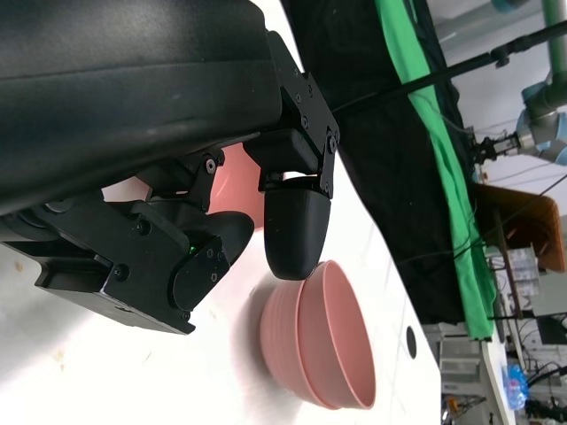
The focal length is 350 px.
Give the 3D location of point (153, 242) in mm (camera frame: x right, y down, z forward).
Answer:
(-34, 8, 89)

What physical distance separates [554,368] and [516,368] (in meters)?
1.523

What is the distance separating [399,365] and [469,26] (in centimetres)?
157.9

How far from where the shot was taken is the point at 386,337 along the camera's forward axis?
1.813ft

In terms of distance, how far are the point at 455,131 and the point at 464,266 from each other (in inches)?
17.25

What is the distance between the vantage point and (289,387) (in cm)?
26.0

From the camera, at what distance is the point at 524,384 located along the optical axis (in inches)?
51.19

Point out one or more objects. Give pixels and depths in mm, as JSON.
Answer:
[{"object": "bright green cloth", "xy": [449, 168], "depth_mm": 878}]

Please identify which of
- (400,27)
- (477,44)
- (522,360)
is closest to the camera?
(400,27)

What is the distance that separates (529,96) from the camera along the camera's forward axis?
109.8 centimetres

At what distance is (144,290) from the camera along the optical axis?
0.287 feet

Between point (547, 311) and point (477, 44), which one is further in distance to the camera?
point (477, 44)

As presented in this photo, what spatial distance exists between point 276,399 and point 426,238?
75.3 cm

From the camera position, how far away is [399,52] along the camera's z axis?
71.6 cm

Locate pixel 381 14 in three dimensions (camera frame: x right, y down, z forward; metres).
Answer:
(0.183, -0.390, 0.685)

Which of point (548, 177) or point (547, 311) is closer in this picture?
point (547, 311)

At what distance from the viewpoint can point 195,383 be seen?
0.765 feet

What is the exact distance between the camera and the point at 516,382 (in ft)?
4.180
